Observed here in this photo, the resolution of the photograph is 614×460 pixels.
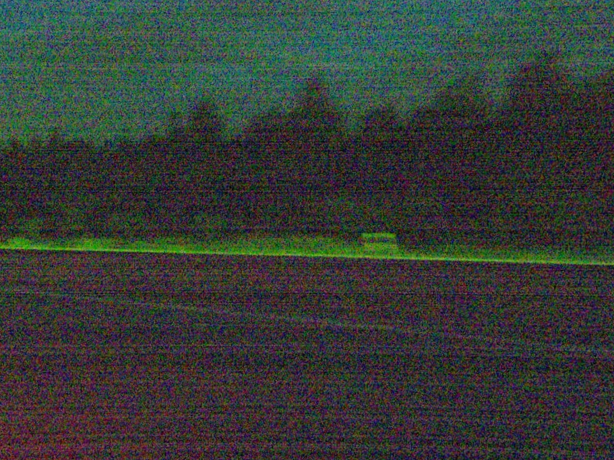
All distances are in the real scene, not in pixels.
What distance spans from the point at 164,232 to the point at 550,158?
3021 cm

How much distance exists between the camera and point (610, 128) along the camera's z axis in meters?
49.3

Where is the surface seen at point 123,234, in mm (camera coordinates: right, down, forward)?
(-14814, 377, 52832)

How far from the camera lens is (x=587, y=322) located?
9.07m

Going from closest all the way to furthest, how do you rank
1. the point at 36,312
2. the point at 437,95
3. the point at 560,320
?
the point at 560,320 < the point at 36,312 < the point at 437,95

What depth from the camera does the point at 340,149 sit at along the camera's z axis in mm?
64056

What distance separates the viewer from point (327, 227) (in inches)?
1715

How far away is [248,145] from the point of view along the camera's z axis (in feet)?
235

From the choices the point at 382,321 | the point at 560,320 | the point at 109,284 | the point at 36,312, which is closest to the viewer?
the point at 560,320

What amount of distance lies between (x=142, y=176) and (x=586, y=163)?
45.1m

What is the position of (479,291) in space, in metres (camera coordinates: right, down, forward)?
(2.40, 0.84, 9.97)

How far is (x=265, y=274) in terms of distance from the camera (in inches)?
476

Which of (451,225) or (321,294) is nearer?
(321,294)

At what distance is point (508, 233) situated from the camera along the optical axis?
37.7 meters

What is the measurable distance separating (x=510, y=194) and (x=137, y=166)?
1659 inches

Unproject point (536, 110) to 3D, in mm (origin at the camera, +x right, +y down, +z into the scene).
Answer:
(16062, -8287, 50337)

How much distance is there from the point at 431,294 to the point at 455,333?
5.10ft

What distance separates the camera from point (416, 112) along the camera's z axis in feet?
257

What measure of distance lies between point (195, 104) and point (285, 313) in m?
63.5

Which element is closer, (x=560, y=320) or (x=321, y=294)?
(x=560, y=320)

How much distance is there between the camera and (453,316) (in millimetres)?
9985

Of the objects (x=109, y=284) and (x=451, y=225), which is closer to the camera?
(x=109, y=284)

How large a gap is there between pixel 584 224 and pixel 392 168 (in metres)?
24.4
